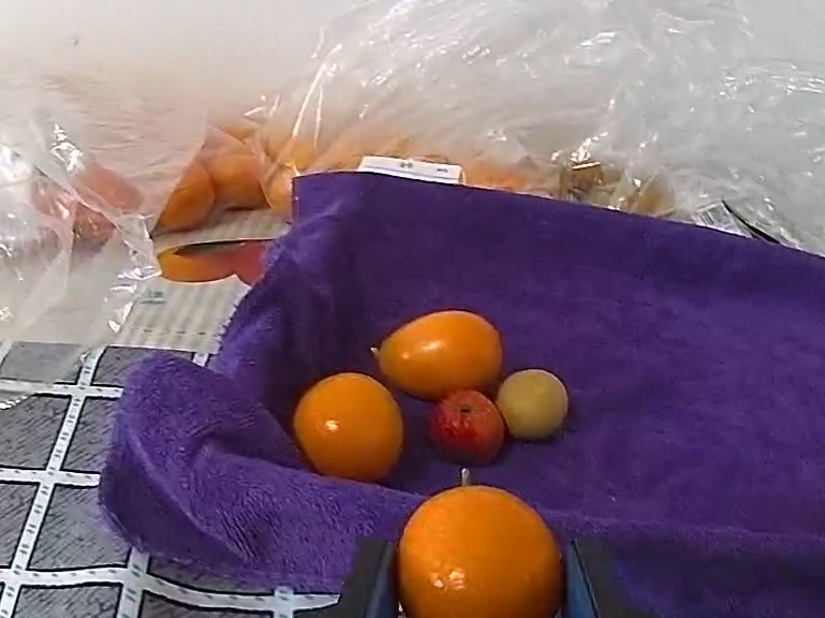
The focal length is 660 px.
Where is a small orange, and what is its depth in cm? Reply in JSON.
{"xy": [348, 425], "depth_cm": 18.3}
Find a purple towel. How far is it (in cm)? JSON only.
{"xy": [717, 363], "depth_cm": 27.6}
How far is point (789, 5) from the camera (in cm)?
37.8
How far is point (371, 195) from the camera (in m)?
0.295
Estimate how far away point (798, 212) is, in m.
0.367
